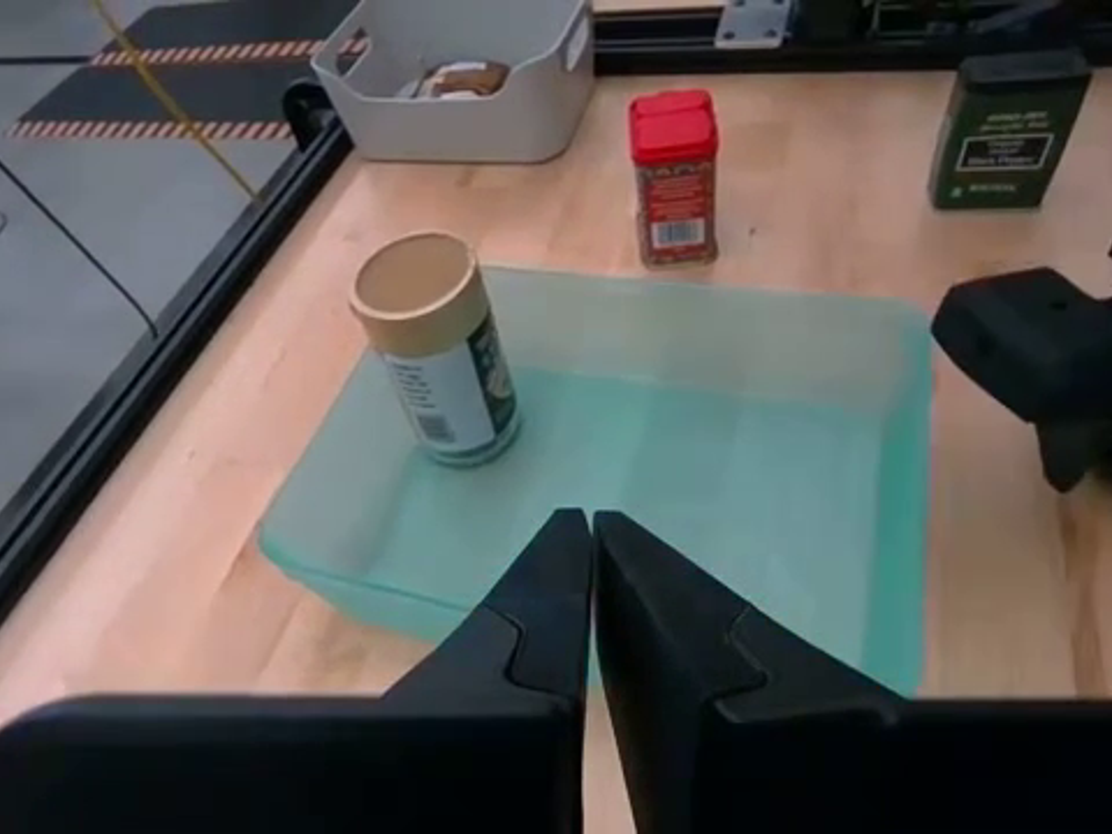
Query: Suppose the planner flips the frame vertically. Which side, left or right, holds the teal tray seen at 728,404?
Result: Right
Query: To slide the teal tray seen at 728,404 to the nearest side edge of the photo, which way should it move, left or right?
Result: Right
